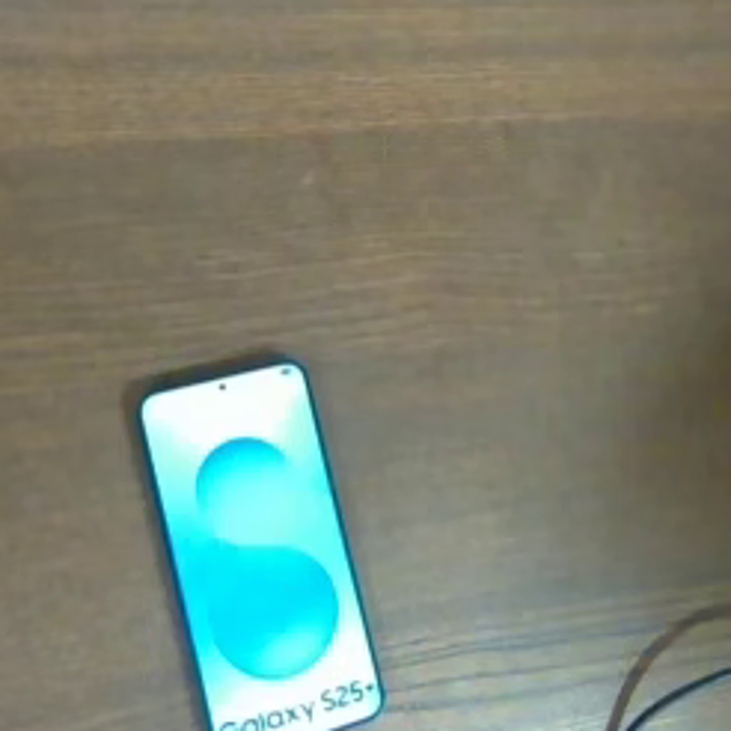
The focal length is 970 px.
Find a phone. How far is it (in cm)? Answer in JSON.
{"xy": [230, 426], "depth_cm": 41.4}
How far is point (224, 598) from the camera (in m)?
0.404
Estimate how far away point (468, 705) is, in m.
0.432
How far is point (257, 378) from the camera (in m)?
0.420
